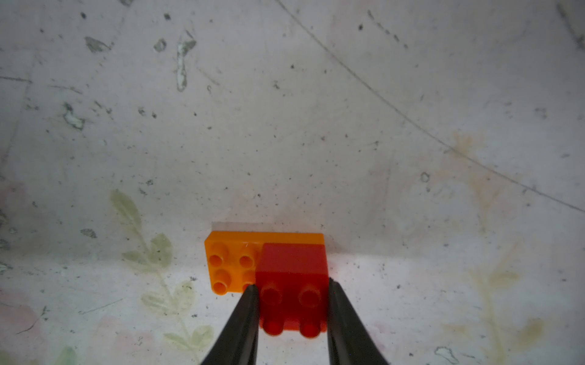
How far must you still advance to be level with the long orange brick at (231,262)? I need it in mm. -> 16
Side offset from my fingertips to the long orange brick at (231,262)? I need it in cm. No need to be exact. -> left: 3
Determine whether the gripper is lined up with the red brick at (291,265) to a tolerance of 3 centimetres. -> Yes.
